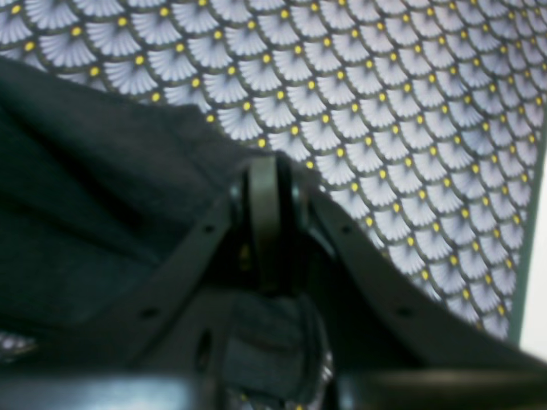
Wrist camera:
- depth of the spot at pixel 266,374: 7.2in
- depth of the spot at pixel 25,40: 7.5in
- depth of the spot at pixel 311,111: 9.2in
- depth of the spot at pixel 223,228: 3.5in
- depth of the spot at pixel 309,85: 9.2in
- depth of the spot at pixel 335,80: 9.5in
